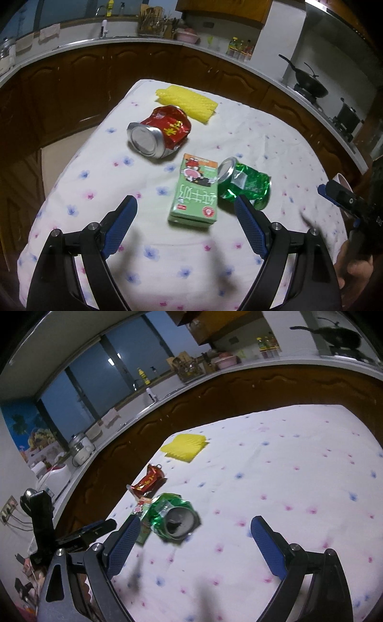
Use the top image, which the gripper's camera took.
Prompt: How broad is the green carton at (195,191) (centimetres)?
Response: About 4.8 centimetres.

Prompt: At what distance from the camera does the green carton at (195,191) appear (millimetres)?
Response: About 161 millimetres.

